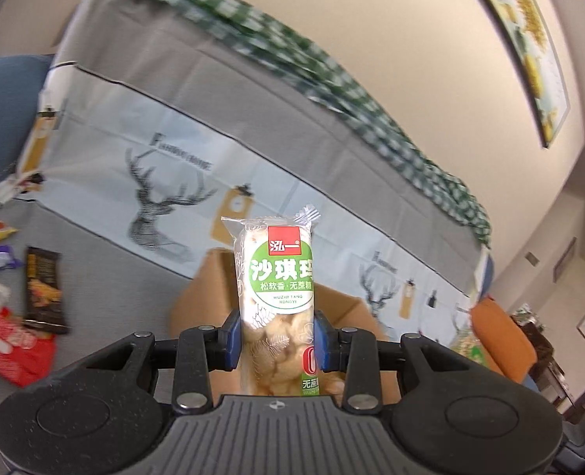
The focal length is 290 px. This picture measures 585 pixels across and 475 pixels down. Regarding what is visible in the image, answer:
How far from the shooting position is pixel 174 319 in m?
0.341

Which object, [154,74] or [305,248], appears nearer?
[305,248]

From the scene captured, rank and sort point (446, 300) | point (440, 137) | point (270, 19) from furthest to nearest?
1. point (446, 300)
2. point (440, 137)
3. point (270, 19)

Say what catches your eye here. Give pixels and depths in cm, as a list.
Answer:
- upright sachima bar [275,297]: 13.9 cm

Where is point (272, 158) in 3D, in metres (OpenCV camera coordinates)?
(-0.042, -0.167, 0.600)

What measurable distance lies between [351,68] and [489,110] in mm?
688

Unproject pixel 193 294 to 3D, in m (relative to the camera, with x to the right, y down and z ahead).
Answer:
(-0.115, 0.066, 0.321)

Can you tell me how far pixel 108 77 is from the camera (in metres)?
0.393

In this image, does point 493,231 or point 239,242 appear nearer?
point 239,242

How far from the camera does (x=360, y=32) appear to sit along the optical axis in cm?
66.2

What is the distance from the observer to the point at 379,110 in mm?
798

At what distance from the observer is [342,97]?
61.2 centimetres

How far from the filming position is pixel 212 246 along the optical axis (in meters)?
0.550

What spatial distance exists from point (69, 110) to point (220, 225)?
38.7 centimetres

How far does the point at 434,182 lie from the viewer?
2.824 feet

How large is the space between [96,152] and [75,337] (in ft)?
1.135

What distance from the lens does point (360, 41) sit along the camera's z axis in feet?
2.221

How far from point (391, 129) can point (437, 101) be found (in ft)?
1.043
